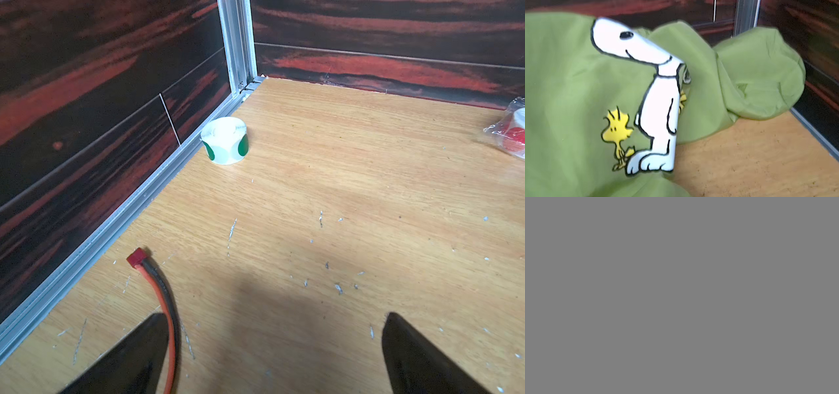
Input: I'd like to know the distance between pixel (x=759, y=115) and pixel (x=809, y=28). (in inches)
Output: 5.6 inches
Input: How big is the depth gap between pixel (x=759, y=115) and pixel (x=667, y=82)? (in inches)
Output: 3.5 inches
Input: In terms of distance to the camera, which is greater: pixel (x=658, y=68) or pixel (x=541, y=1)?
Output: Pixel (x=541, y=1)
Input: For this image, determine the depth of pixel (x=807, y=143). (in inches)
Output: 10.3 inches
